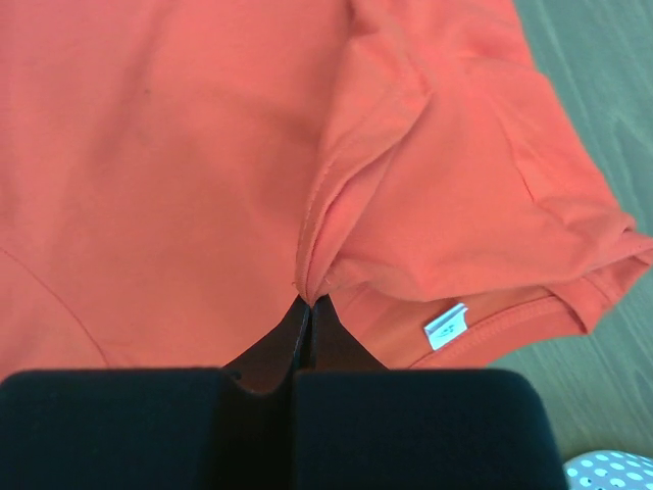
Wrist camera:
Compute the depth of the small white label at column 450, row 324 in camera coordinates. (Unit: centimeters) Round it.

About 25 centimeters from the camera.

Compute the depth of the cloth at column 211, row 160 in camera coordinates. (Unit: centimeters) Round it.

Roughly 22 centimeters from the viewpoint.

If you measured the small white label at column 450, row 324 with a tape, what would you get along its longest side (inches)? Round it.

Best guess, 1 inch.

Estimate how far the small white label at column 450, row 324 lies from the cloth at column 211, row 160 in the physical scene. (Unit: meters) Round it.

approx 0.17 meters

